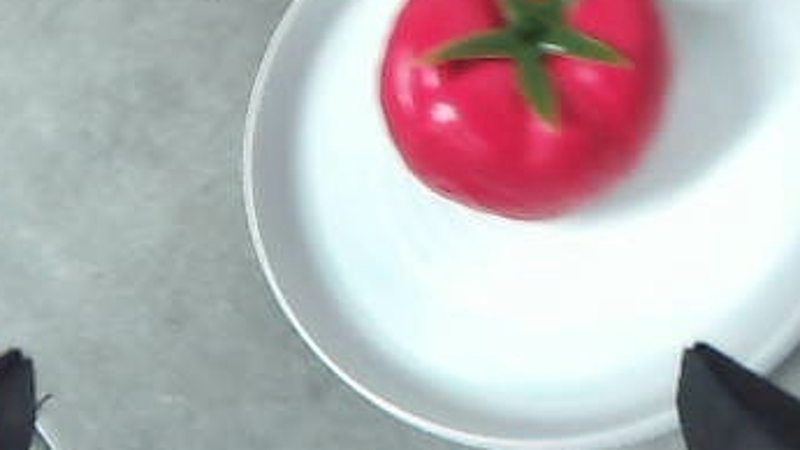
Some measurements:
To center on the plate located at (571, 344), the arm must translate right.
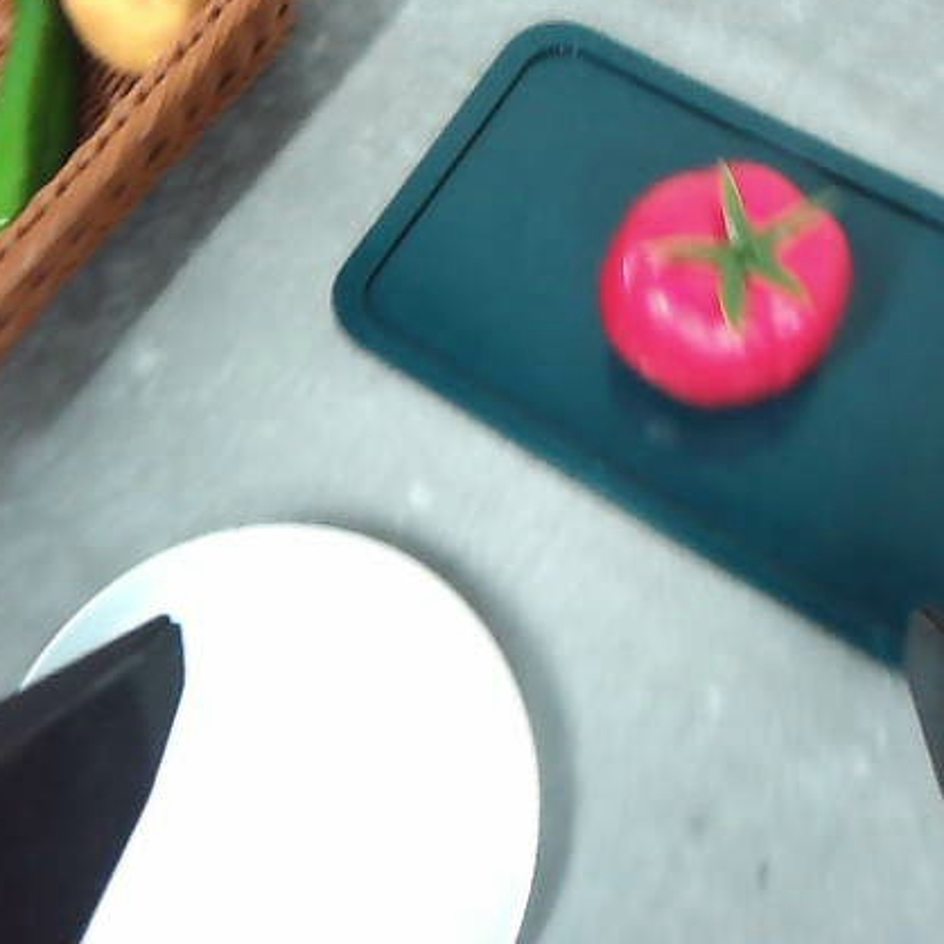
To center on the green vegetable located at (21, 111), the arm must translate left.
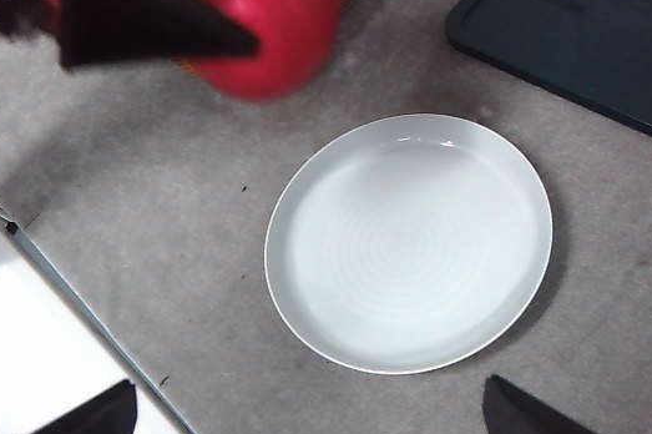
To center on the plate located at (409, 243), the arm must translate right.
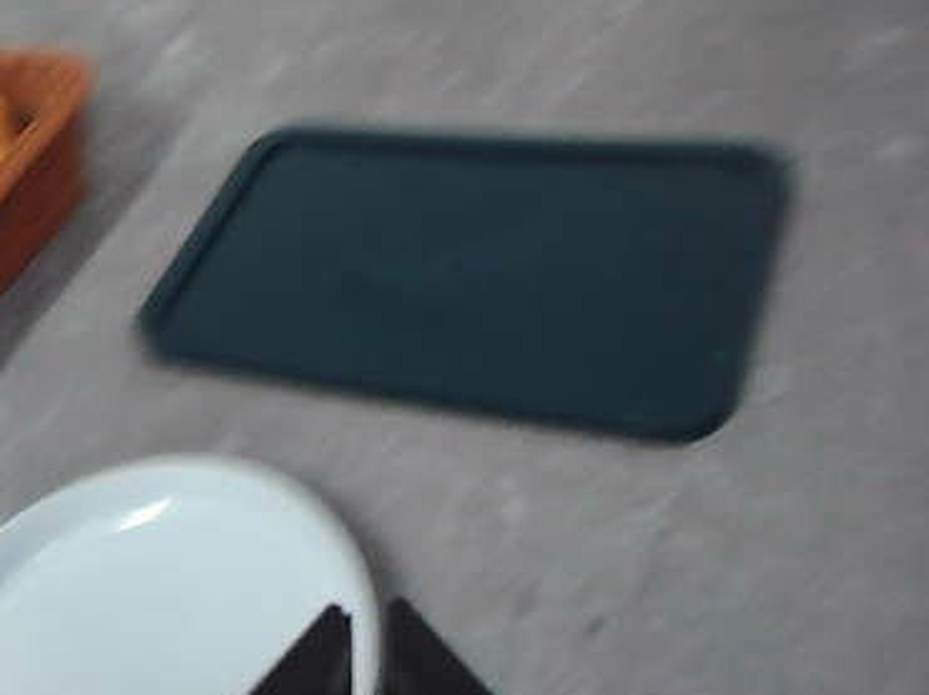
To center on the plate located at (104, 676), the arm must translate left.
